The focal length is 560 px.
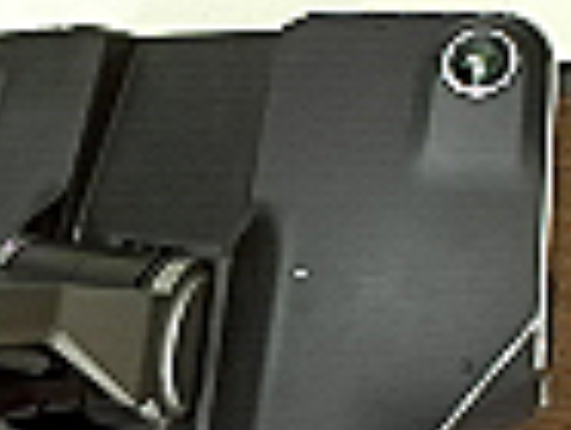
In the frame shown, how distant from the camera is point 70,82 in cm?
56.3

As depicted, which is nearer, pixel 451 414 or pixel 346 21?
pixel 451 414

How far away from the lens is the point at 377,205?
44.3 centimetres

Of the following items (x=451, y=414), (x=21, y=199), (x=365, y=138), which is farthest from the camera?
(x=21, y=199)

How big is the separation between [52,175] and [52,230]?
0.186 feet

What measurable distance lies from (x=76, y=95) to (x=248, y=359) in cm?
32.4

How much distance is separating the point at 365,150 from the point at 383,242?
0.255 ft

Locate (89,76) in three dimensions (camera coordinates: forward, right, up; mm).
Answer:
(558, -202, 142)

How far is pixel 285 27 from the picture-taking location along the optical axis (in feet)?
1.673

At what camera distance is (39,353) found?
0.333 meters

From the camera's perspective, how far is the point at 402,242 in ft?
1.419

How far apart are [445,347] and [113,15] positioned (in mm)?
753

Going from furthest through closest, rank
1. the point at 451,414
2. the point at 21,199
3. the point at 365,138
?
the point at 21,199 > the point at 365,138 > the point at 451,414

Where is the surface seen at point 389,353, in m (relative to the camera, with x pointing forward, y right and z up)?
(0.415, 0.076, -0.102)

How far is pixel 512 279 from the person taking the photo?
1.337 ft

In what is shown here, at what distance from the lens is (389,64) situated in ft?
1.529

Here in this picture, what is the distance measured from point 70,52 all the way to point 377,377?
1.463 feet

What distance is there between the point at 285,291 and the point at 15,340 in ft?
0.693

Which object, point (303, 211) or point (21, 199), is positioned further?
point (21, 199)

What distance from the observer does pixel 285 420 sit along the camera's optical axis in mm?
420

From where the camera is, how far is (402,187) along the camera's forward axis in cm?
44.2

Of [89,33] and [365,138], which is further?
[89,33]

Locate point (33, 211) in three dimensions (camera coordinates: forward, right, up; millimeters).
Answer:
(528, -245, 3)
